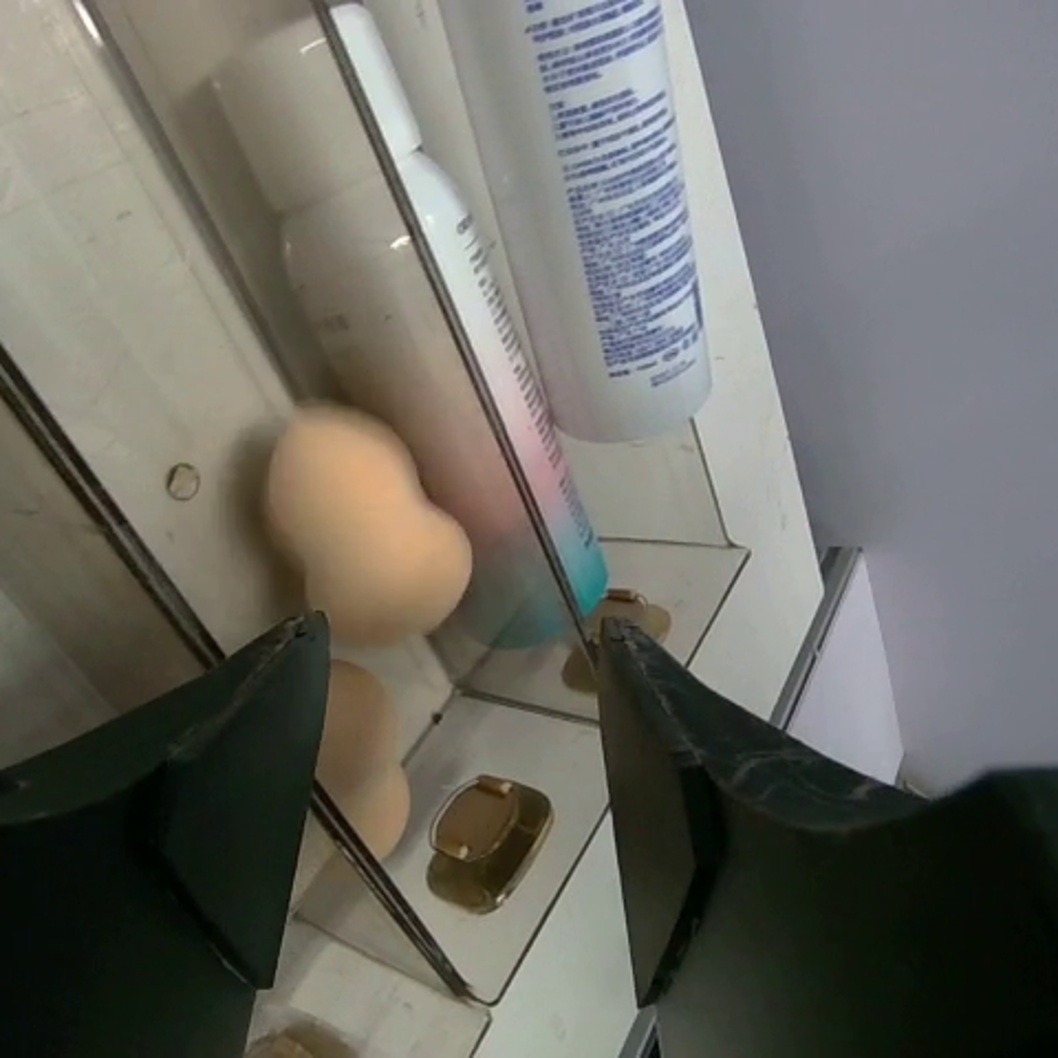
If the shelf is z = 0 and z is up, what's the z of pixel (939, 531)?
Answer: 2.1 in
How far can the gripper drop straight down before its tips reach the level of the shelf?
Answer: 3.1 in
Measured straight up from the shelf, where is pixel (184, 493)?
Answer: 0.0 in
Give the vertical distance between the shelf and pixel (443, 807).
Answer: 0.9 in
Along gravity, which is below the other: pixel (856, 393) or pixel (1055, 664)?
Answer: Pixel (856, 393)
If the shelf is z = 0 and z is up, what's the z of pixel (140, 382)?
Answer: 0.0 in
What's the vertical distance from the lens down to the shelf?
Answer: 7.0 in
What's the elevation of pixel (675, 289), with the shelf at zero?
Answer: 3.2 in
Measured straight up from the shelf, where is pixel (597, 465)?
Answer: 1.1 in
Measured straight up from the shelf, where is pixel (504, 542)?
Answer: 1.6 in
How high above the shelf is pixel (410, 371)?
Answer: 1.4 in
